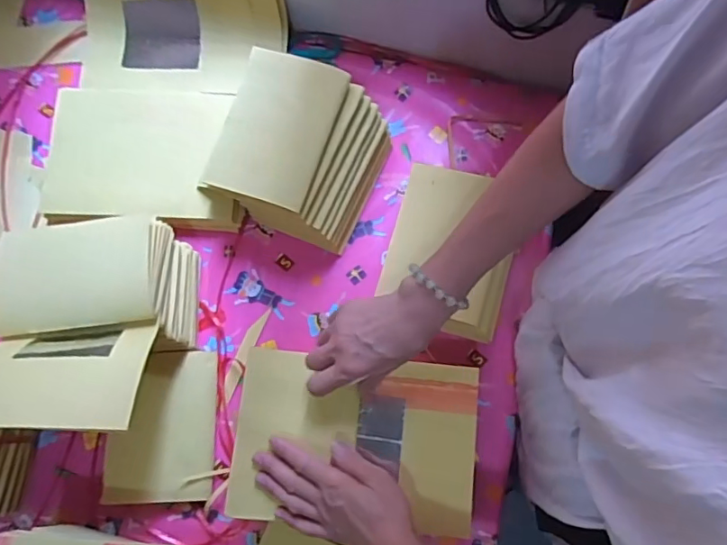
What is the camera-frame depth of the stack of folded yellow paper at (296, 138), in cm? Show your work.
Edge pixels: (335, 66), (269, 229)
True size parallel to the image plane ≈ 19.6 cm
Apparent size = sqrt((335 - 269)^2 + (229 - 66)^2) = 176 px
Focal length ≈ 540 px
Distance from the camera = focal length * true size / apparent size = 540 * 19.6 / 176 = 60.1 cm
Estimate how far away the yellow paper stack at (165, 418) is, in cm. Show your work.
Edge pixels: (159, 352), (159, 503)
True size parallel to the image plane ≈ 16.7 cm
Apparent size = 503 - 352 = 151 px
Distance from the camera = focal length * true size / apparent size = 540 * 16.7 / 151 = 59.7 cm
